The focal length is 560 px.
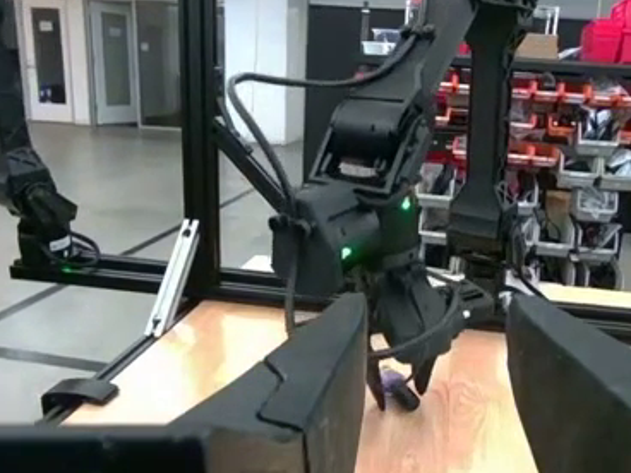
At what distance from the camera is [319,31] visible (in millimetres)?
3815

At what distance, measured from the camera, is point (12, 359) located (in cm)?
232.6

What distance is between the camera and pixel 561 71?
2109 mm

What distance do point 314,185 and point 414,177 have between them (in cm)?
7.7

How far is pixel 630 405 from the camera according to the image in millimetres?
60

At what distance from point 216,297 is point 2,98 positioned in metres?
0.347

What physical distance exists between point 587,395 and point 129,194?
4.299 metres

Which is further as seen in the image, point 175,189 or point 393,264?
point 175,189

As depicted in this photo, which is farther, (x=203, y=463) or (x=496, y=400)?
(x=496, y=400)

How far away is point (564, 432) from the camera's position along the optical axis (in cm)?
7.6

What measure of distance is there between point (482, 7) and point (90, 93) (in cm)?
548.2

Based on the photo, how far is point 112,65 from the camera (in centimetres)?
540.3

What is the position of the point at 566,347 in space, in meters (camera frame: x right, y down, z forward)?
(0.036, 0.016, 0.076)

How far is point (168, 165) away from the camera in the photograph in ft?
15.625

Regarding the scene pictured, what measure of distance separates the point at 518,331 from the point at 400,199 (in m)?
0.325

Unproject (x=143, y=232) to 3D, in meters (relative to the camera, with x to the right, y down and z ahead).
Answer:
(-1.003, -0.029, 3.418)

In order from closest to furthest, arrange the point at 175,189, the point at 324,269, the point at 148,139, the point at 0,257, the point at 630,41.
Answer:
the point at 324,269 < the point at 630,41 < the point at 0,257 < the point at 175,189 < the point at 148,139

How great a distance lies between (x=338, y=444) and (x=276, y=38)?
16.994 feet

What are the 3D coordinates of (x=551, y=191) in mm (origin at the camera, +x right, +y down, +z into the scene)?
(978, -188, 2200)

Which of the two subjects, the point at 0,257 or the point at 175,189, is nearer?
the point at 0,257

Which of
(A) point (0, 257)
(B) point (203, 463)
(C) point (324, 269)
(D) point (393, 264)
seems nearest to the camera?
(B) point (203, 463)

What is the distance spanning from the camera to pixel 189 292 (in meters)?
0.741

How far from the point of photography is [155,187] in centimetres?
427.2
